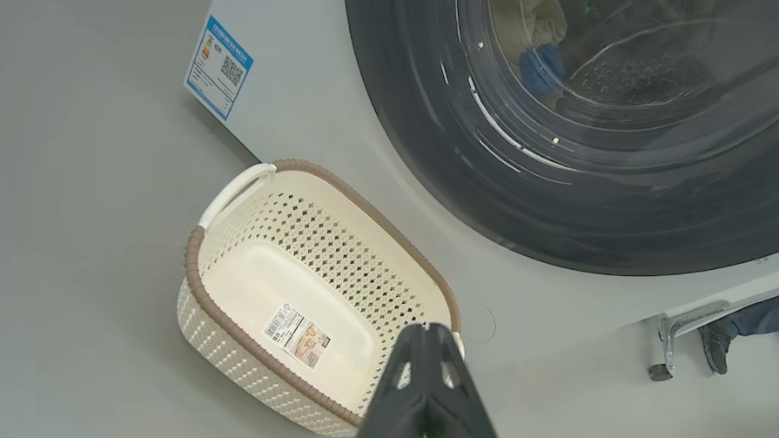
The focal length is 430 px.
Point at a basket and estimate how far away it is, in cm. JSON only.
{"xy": [306, 287], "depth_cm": 57.8}
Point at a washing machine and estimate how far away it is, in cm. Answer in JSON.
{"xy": [647, 144], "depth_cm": 41.2}
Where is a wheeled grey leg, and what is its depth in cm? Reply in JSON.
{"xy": [689, 320], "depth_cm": 127.3}
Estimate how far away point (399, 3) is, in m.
0.369
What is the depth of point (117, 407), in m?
0.395
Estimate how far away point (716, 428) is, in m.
1.394
